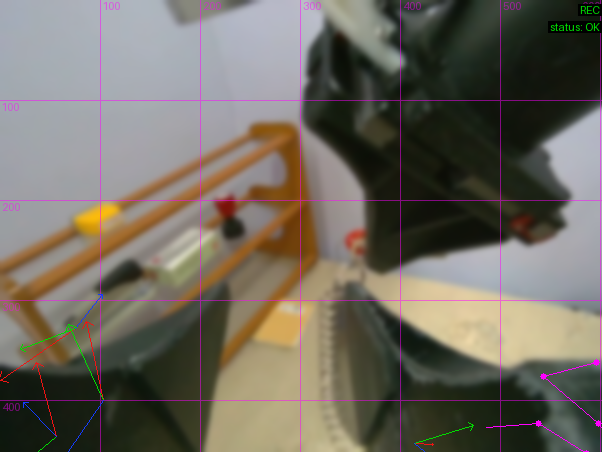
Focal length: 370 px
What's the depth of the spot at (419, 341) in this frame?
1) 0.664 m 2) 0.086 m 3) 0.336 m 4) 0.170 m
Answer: 2
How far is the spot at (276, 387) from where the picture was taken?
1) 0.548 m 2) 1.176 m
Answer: 1
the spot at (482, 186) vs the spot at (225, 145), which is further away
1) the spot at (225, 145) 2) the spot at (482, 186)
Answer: 1
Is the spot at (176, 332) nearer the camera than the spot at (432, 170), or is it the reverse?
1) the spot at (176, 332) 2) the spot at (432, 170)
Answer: 1
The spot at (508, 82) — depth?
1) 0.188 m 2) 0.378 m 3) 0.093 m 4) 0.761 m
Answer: 3
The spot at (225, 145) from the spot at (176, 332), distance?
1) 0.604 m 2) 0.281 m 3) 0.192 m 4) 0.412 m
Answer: 1
